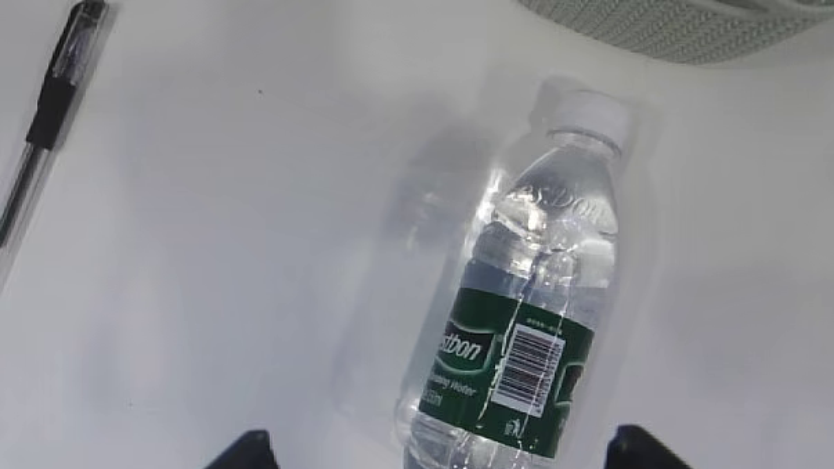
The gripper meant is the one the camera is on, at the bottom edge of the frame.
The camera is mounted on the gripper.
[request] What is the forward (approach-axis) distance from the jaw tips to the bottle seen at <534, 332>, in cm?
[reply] Close to 13.0cm.
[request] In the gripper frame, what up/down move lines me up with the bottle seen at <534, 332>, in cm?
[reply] It's 4.3cm down in the gripper's frame.
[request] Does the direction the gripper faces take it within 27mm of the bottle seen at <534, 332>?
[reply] No
